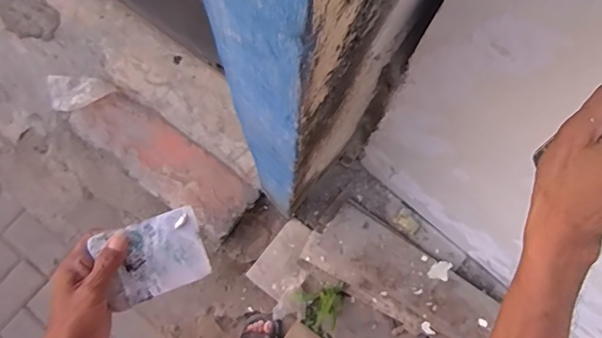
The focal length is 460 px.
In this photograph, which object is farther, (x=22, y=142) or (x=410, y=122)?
(x=22, y=142)

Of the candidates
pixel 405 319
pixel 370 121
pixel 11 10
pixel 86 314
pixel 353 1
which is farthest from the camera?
pixel 11 10

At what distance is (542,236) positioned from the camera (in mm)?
325

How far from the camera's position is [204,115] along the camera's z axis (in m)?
1.34

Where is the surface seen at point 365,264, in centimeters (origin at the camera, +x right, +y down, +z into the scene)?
(18.4, 27.3, 131.6)

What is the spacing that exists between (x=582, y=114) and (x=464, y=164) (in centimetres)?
57.5

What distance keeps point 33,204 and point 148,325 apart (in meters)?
0.56

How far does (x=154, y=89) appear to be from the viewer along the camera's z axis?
4.499 ft

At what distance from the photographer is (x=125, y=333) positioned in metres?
1.41

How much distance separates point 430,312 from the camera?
4.243 ft

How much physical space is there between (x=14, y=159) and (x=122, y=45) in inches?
21.71

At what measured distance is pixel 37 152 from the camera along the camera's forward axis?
1.53 m

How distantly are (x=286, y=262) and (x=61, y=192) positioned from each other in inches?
30.71

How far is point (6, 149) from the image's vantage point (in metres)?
1.54

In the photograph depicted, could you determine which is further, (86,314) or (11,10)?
(11,10)

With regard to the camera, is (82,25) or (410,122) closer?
(410,122)

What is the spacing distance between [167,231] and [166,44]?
104.4cm

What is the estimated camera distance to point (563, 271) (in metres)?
0.32

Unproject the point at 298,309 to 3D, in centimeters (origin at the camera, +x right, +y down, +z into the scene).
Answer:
(-0.8, 42.9, 140.5)

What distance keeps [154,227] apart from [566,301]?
1.231ft

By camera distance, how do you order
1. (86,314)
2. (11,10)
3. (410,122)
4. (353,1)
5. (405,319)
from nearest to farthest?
(353,1), (86,314), (410,122), (405,319), (11,10)

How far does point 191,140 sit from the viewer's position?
1.40 meters

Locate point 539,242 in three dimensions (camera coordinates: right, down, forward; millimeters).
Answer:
(169, 52, 326)
